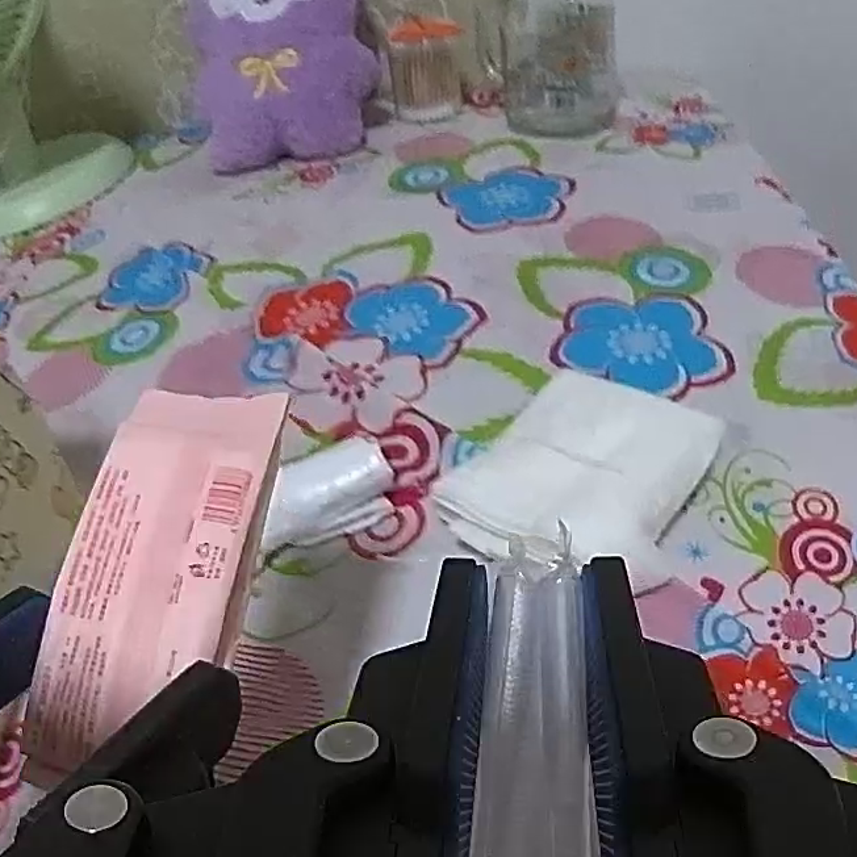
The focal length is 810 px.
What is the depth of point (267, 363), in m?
0.377
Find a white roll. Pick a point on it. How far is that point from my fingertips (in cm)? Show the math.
Where the fingertips would meet: at (535, 603), depth ≈ 12.9 cm
White roll: at (333, 486), depth ≈ 28.2 cm
Ahead = object depth − fingertip depth = 28.2 − 12.9 = 15.3 cm
Right of the fingertips ≈ -7.1 cm
Down from the fingertips ≈ 0.2 cm
Total distance = √(ahead² + right² + down²) = √(15.3² + (-7.1)² + 0.2²) = 16.9 cm
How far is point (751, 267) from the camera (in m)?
0.422
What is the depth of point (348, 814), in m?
0.073
